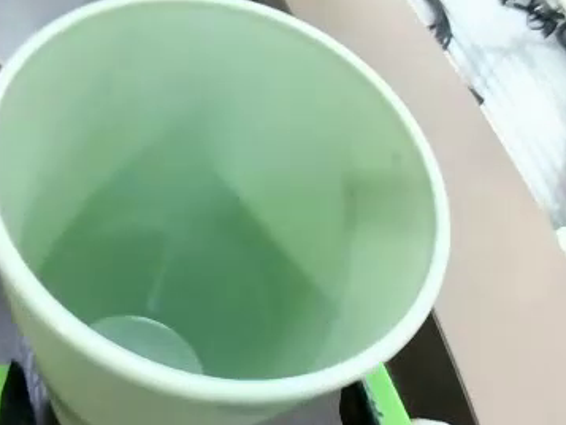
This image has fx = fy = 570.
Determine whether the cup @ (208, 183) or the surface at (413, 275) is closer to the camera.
The surface at (413, 275) is in front.
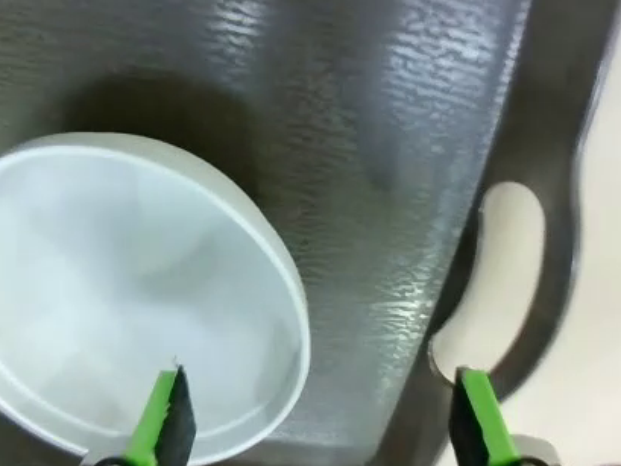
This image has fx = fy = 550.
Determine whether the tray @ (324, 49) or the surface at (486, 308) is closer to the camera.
The tray @ (324, 49) is in front.
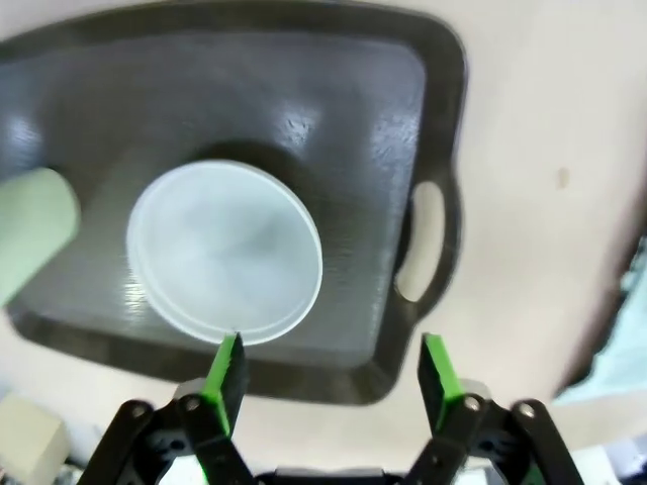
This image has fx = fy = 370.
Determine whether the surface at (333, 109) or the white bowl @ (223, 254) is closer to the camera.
The surface at (333, 109) is in front.
